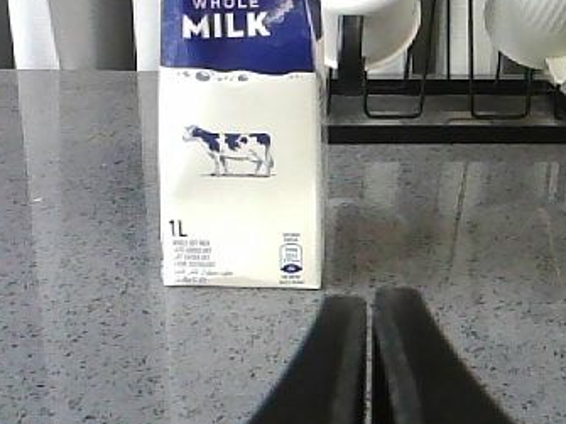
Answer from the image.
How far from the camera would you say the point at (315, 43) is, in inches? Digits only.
14
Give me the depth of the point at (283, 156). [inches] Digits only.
14
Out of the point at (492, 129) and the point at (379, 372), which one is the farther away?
point at (492, 129)
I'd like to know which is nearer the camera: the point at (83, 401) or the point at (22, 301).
point at (83, 401)
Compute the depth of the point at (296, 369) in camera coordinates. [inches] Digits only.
4
